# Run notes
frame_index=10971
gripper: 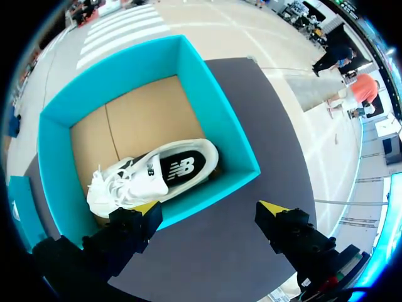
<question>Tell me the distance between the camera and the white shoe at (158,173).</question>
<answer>0.167 m</answer>
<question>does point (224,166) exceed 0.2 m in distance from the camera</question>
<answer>Yes</answer>
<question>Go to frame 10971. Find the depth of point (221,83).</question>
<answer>0.345 m</answer>
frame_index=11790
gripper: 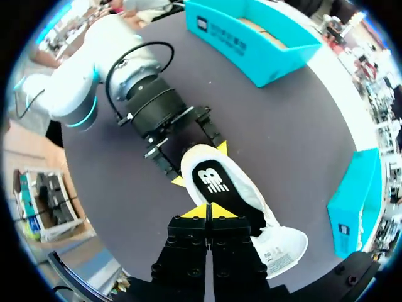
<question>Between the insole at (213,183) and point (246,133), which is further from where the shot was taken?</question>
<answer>Point (246,133)</answer>
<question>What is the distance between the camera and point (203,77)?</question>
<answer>0.298 m</answer>
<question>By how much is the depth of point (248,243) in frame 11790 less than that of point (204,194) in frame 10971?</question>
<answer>0.123 m</answer>
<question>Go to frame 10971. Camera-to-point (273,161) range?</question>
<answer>0.354 m</answer>
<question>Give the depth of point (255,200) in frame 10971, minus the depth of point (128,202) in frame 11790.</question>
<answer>0.064 m</answer>
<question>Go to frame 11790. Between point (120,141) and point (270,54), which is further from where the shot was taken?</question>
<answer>Point (120,141)</answer>
